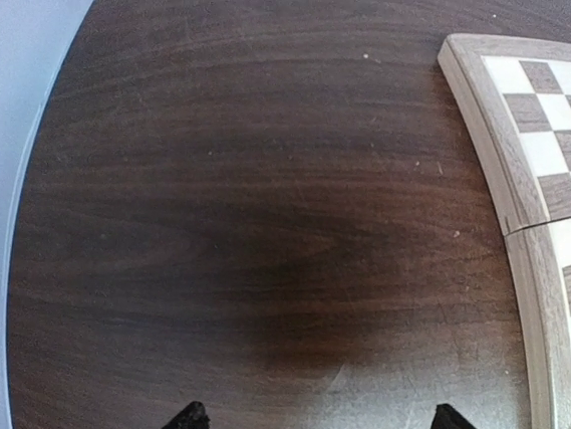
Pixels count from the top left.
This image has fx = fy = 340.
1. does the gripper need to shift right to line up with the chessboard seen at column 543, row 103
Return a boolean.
true
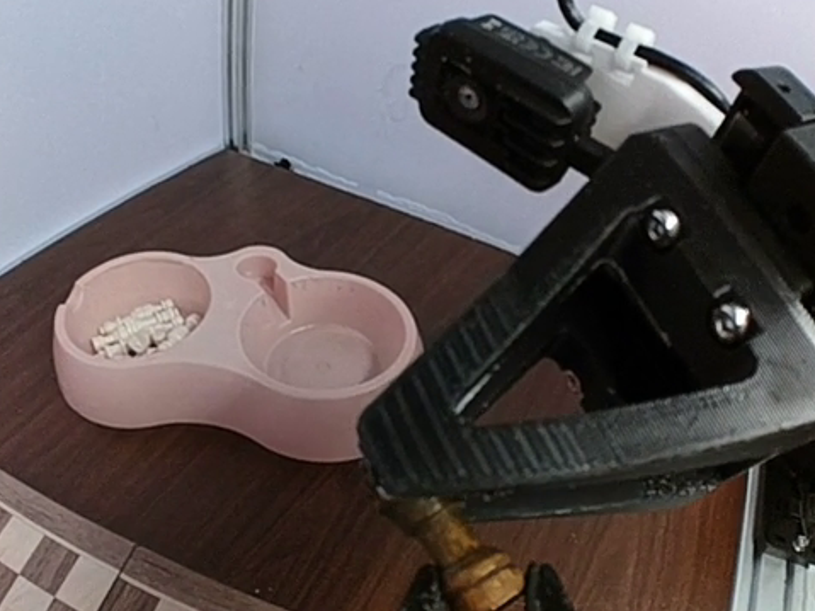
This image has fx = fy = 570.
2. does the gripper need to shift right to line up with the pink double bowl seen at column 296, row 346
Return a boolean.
false
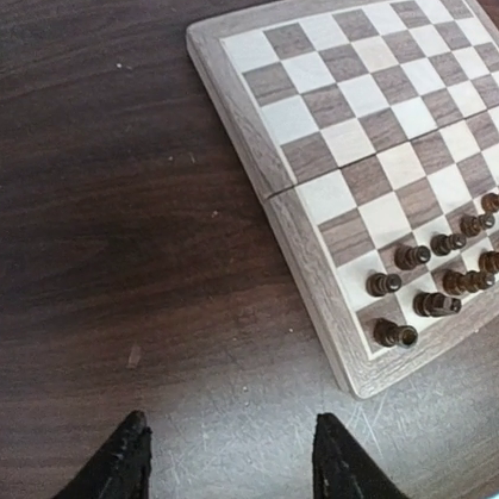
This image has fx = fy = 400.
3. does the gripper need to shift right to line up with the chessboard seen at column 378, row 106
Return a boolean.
true
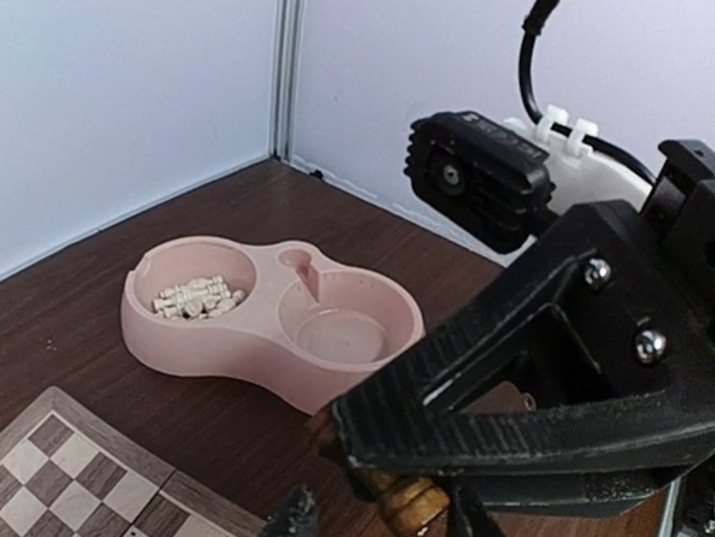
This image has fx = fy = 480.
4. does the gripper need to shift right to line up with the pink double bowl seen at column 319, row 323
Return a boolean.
false
